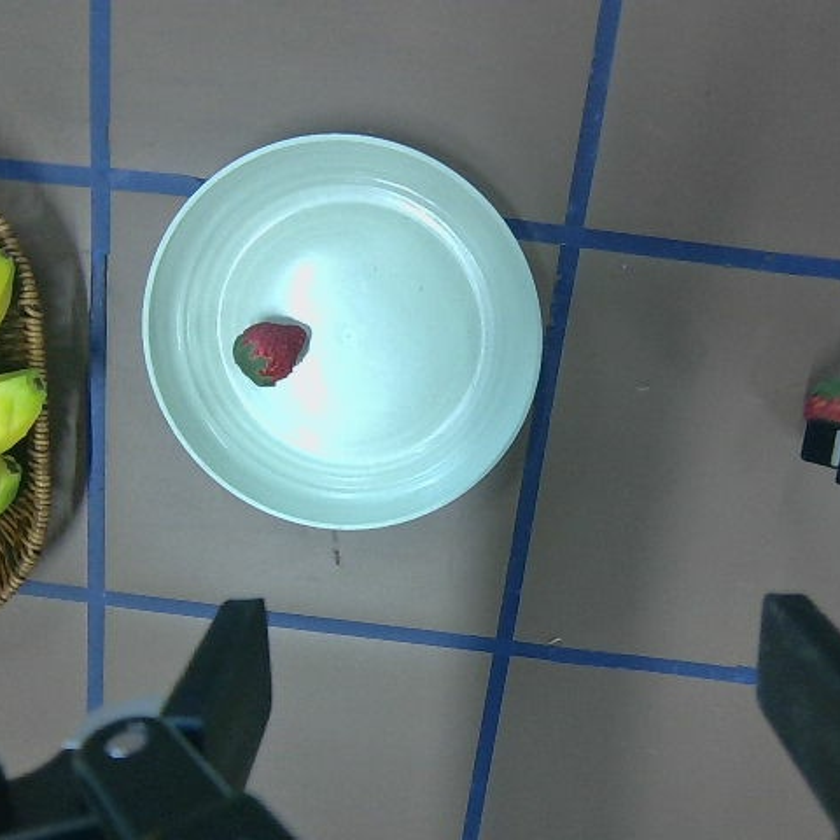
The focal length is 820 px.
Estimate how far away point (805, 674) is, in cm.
12.5
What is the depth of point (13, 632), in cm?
48.3
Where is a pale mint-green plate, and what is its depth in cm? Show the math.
Position in the image: (352, 237)
Edge pixels: (144, 331), (539, 331)
Size in pixels = 539 − 144 = 395 px
Physical size ≈ 19.5 cm
Depth = focal length × physical size ÷ size in pixels = 820 × 19.5 ÷ 395 = 40.5 cm
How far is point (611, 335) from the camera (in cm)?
42.6
